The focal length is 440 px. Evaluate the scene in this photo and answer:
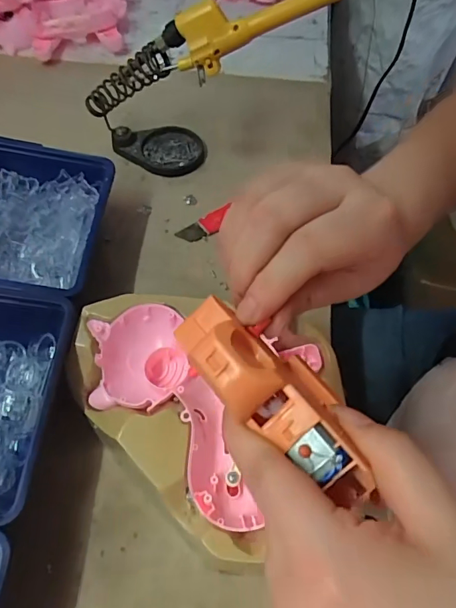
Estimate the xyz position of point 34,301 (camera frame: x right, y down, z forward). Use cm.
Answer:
(-13.4, -0.2, 29.8)

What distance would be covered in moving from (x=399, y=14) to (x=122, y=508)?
31.71 inches

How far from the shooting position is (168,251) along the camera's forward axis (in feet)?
1.308

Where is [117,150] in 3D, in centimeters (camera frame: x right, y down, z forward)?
(-11.6, -16.0, 45.1)

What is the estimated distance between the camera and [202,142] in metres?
0.468

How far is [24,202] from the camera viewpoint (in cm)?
37.6

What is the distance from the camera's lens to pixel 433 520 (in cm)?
13.9

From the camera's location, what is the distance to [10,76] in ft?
1.733

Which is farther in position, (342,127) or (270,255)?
(342,127)

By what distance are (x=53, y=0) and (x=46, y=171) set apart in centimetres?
32.4

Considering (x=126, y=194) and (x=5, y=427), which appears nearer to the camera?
(x=5, y=427)

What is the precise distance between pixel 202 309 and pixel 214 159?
0.327 m

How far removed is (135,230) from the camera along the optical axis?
1.338 feet

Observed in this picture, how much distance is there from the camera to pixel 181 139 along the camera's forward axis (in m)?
0.473

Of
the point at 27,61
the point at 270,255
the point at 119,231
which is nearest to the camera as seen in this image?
the point at 270,255

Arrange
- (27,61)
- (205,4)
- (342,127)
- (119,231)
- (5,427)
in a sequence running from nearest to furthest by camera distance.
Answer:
(5,427) < (205,4) < (119,231) < (27,61) < (342,127)

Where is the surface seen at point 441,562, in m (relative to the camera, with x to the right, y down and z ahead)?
(0.059, 0.072, 0.129)

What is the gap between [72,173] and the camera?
37.6 cm

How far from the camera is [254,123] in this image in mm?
494

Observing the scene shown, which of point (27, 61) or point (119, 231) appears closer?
point (119, 231)

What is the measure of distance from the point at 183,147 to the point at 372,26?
471mm

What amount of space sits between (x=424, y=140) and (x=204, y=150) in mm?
251

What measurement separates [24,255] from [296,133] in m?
0.317
